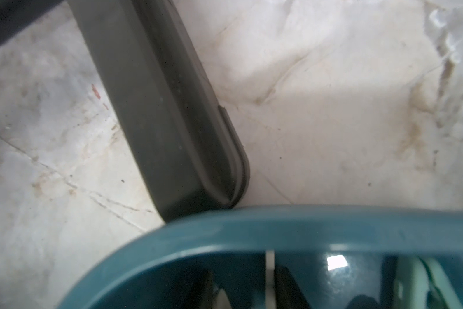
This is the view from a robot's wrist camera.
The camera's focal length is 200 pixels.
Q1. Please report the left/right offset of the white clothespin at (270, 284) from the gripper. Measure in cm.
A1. Right: 1.1 cm.

